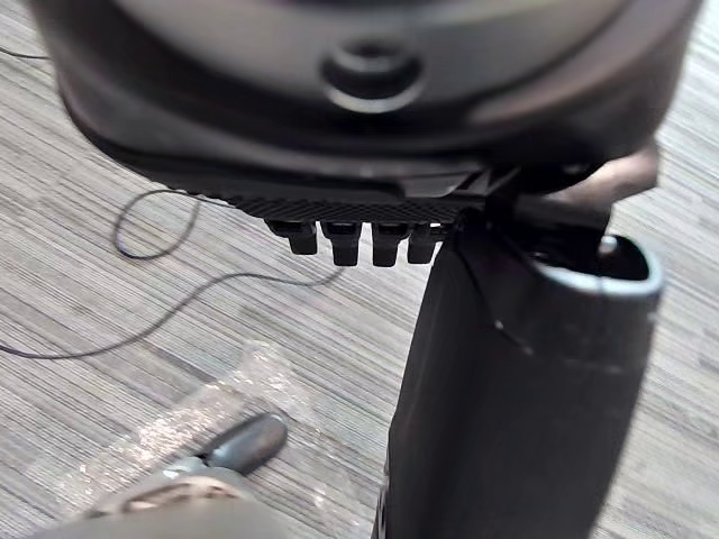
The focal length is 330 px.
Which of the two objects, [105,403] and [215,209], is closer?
[105,403]

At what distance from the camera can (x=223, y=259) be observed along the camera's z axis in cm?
62.2

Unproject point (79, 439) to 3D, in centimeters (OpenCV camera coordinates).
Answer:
(-46.9, 24.1, 53.0)

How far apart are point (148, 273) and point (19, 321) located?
214 mm

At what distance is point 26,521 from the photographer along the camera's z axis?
0.493 meters

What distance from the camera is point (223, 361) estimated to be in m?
0.583

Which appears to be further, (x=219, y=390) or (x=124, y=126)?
(x=219, y=390)

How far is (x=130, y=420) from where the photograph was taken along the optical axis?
54.6 cm

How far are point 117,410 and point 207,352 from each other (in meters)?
0.160

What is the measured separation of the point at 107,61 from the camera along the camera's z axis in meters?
0.043

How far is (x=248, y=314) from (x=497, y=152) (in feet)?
2.004

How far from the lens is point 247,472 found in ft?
1.746

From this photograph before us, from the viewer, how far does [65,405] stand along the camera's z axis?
0.538 m

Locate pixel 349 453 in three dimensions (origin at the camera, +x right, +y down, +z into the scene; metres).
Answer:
(-0.041, 0.284, 0.579)

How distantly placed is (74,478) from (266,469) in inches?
11.56

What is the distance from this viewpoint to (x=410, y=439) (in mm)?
64

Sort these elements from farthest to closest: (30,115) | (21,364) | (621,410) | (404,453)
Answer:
(30,115) > (21,364) > (404,453) > (621,410)

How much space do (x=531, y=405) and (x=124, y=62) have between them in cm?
7.2

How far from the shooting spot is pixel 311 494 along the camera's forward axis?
55.7cm

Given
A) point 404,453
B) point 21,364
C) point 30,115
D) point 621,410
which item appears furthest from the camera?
point 30,115

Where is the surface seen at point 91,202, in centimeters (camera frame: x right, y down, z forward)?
(-52.1, -15.8, 61.7)

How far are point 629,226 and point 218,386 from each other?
3.054ft

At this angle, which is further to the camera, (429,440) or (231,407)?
(231,407)
